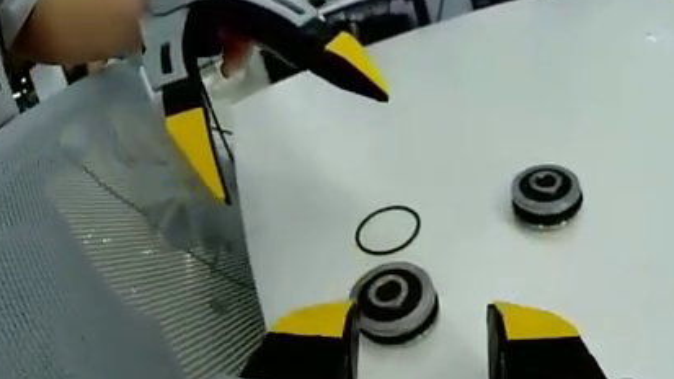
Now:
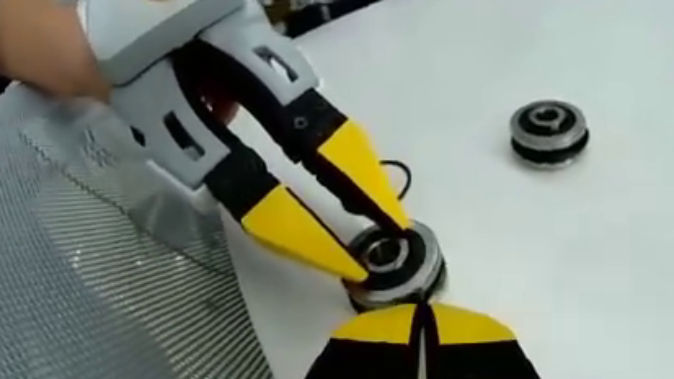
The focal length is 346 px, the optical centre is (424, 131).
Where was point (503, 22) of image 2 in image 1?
[522, 68]
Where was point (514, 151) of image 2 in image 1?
[514, 211]
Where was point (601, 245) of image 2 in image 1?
[579, 305]
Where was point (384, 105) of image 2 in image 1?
[401, 148]
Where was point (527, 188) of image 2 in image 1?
[524, 246]
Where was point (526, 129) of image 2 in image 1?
[525, 194]
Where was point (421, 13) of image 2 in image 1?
[445, 50]
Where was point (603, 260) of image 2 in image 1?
[578, 319]
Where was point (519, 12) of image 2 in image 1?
[539, 58]
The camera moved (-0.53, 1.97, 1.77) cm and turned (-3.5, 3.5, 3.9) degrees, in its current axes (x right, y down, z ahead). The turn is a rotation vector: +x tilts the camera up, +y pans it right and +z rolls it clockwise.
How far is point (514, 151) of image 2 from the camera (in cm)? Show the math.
In image 1: (514, 211)
Lens distortion: small
With the camera's turn undone = (514, 211) rotated by (3.5, -3.5, -3.9) degrees = (495, 183)
Parallax in y = 183 - 151 = 32 px
Pixels from centre = 183 - 131 = 52 px
Depth = (focal length * move down - pixels from centre * move ahead) / parallax = (346 * 1.97 - 52 * 1.77) / 32 = (681.62 - 92.04) / 32 = 589.58 / 32 = 18.4 cm
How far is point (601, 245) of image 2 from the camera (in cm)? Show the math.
In image 1: (579, 305)
Lens distortion: too large to triangulate
Depth ~ 12.4 cm
